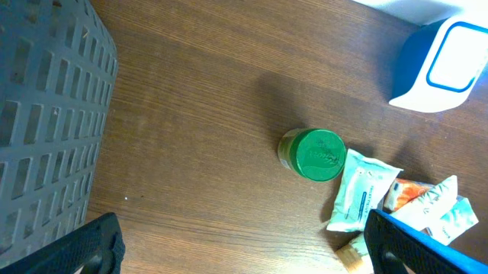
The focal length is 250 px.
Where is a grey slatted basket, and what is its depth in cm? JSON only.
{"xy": [59, 68], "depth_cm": 18.4}
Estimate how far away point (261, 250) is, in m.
0.38
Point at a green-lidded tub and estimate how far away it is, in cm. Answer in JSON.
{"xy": [310, 147], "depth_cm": 29.7}
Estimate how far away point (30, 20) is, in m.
0.14
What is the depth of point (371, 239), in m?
0.09
